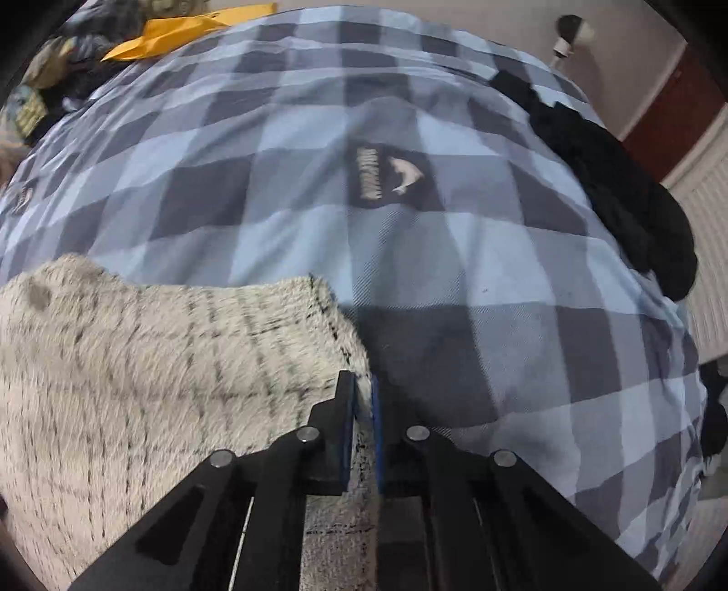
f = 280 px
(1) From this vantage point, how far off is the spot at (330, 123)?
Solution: Close to 23 cm.
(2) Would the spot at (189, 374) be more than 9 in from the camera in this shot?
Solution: No
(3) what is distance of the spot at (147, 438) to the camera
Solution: Estimated at 10 cm.
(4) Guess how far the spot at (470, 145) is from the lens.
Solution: Maybe 25 cm.
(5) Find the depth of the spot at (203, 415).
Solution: About 11 cm from the camera.
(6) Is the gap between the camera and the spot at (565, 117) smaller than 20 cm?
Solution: No
